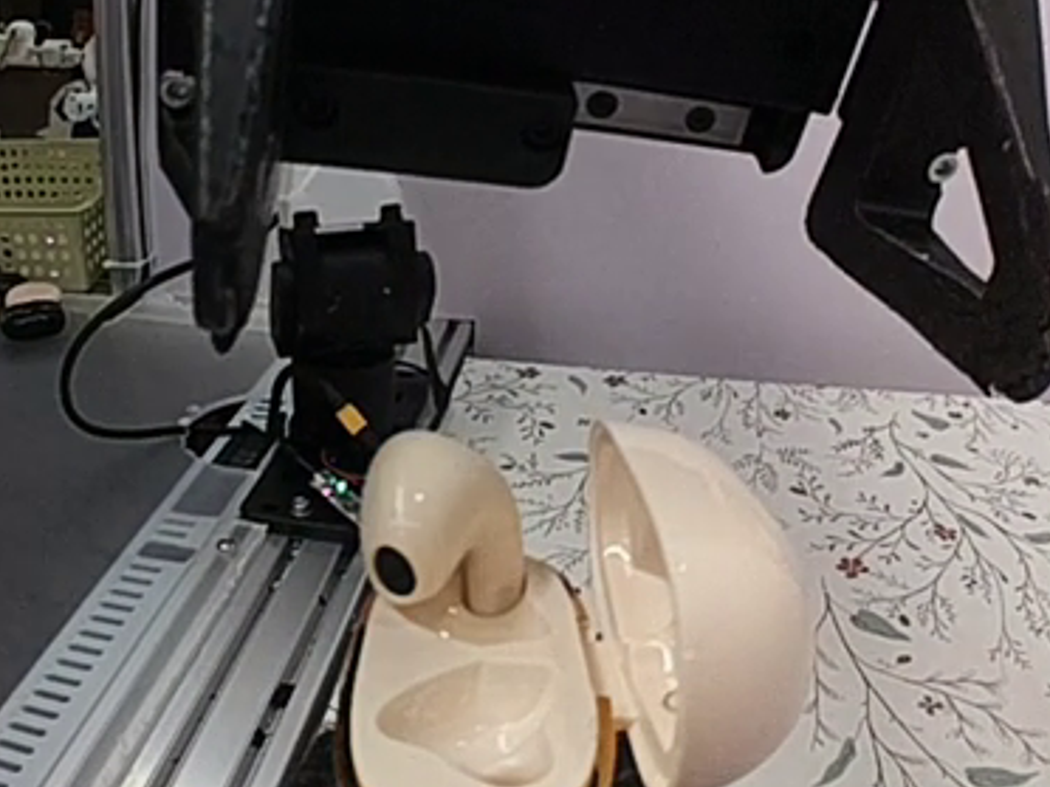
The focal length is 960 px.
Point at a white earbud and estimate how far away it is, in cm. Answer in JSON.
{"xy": [438, 509], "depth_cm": 9.2}
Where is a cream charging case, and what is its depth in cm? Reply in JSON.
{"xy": [481, 720], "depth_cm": 7.6}
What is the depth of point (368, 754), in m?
0.071
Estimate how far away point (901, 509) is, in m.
0.524
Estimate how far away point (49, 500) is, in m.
0.508
